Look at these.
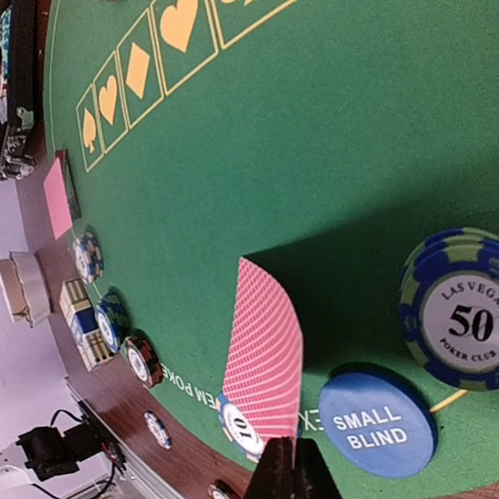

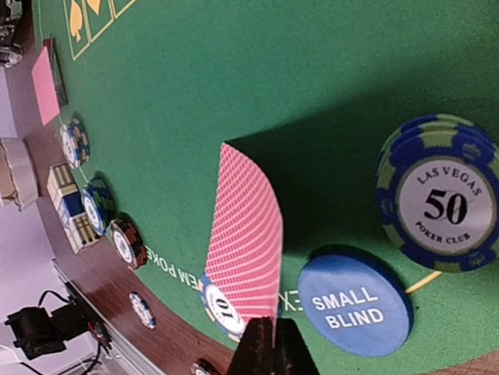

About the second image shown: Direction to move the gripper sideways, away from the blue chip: left.
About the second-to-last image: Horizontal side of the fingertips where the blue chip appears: right
